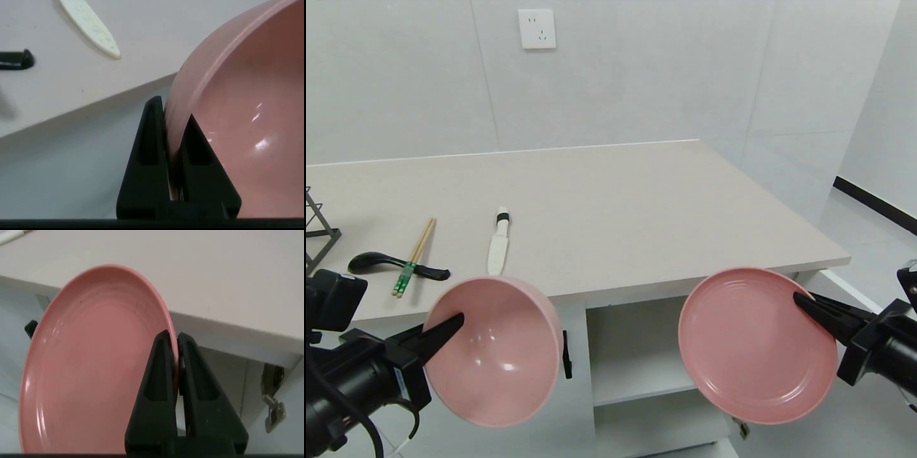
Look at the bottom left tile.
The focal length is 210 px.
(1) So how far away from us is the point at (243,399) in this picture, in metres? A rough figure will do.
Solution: 0.47 metres.
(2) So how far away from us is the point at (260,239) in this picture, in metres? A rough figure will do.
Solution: 0.33 metres.
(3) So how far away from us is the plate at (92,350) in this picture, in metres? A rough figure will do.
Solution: 0.17 metres.
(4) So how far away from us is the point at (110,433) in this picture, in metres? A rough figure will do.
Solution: 0.14 metres.
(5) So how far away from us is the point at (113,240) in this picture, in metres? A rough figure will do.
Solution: 0.36 metres.
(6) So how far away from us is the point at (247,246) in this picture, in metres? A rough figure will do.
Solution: 0.32 metres.
